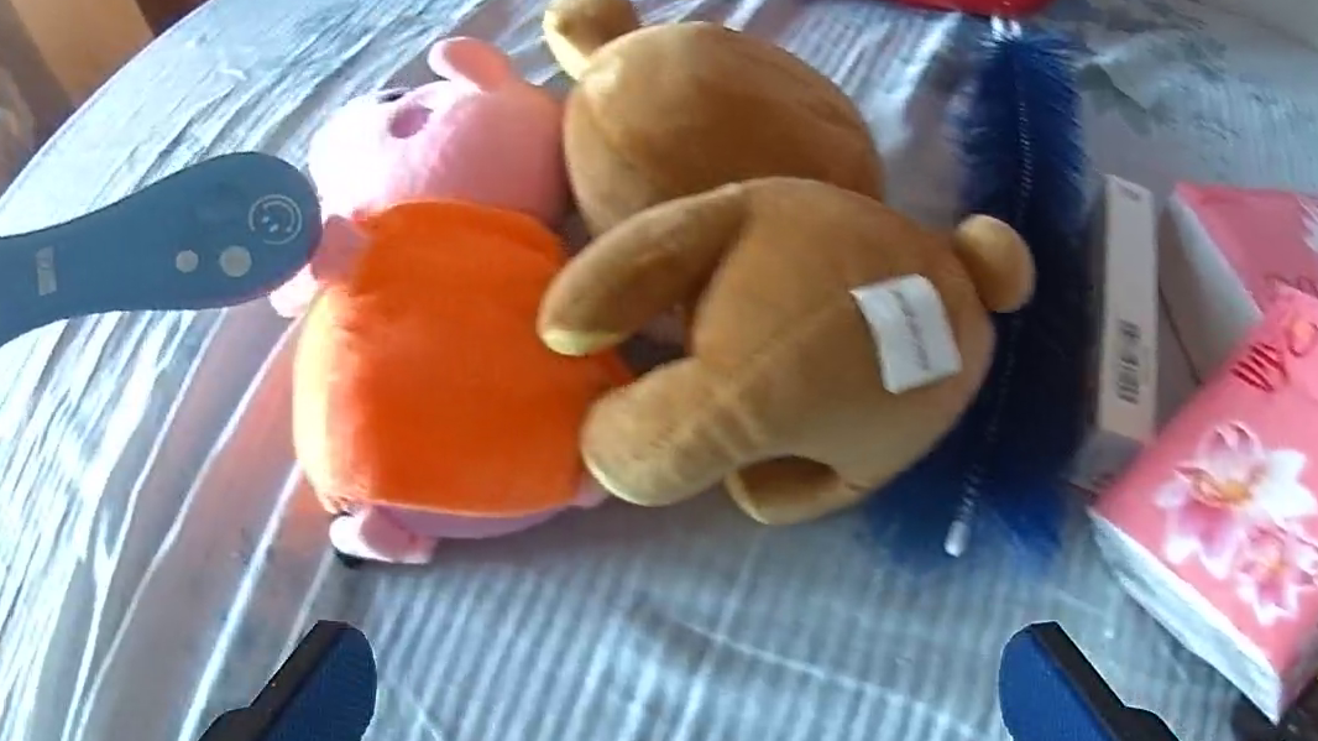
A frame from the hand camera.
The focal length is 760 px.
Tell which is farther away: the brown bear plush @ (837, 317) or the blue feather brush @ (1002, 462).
the blue feather brush
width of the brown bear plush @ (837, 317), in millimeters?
110 mm
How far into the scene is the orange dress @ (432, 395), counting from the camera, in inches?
7.6 in
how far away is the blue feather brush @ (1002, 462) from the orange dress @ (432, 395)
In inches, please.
6.7 in
